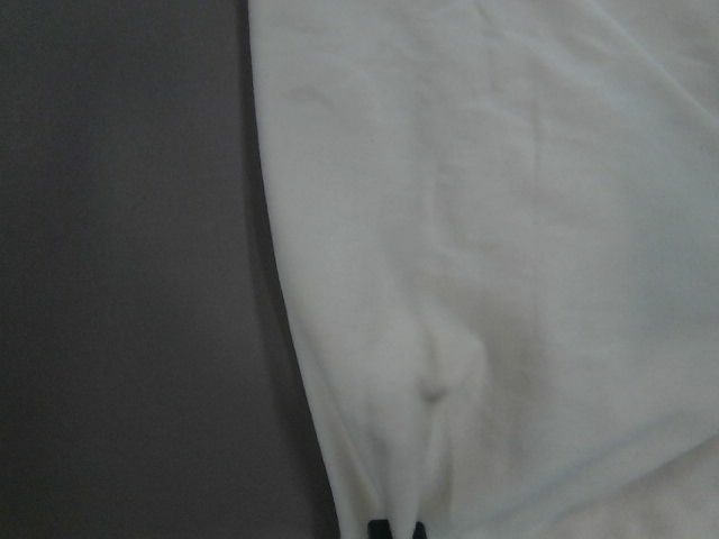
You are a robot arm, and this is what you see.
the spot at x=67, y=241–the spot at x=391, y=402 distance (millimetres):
122
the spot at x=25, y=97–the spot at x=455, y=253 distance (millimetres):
163
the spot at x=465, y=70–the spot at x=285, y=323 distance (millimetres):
132
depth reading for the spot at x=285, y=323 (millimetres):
186
